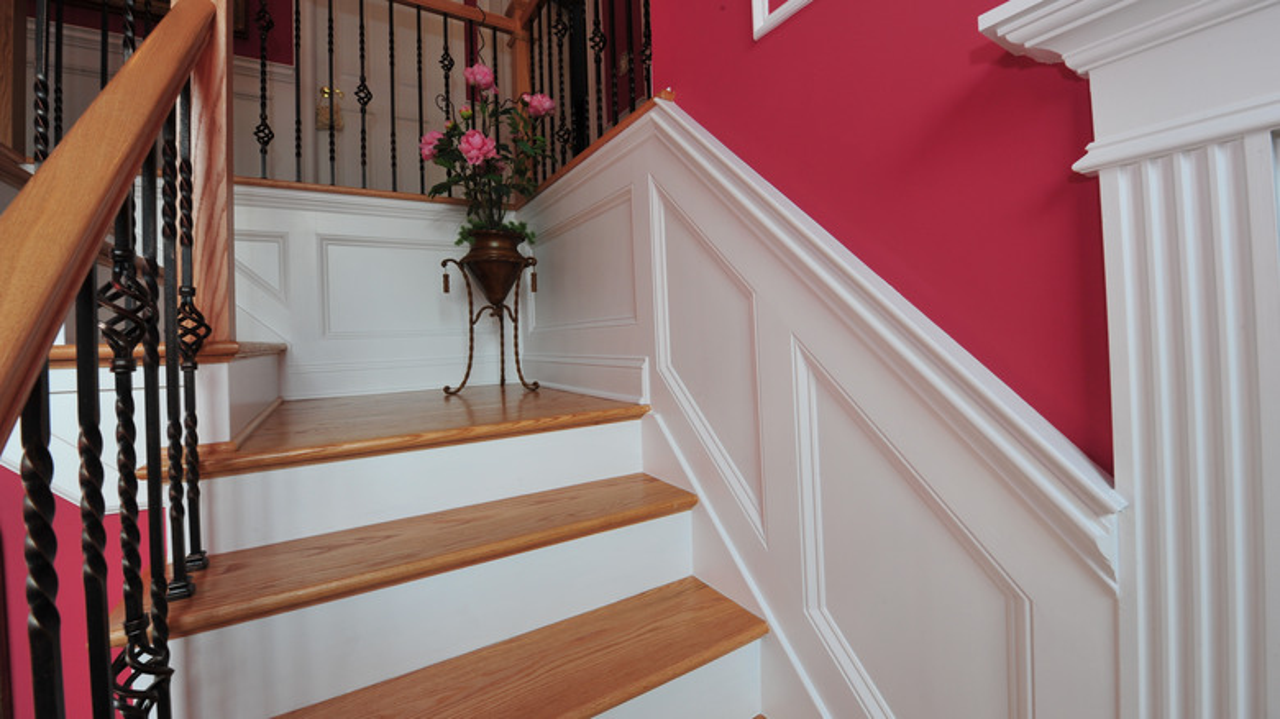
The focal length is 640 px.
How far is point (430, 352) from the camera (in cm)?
234.1
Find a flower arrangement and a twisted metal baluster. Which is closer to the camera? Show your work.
Flower arrangement: at (489, 153), depth ≈ 196.8 cm
Twisted metal baluster: at (173, 366), depth ≈ 102.6 cm
Comparison: 102.6 < 196.8
Closer: twisted metal baluster
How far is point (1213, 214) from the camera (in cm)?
72.5
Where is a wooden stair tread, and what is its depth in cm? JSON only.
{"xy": [407, 549], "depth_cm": 114.7}
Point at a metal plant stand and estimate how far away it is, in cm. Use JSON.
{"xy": [496, 312], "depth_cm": 220.1}
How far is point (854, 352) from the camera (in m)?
1.050
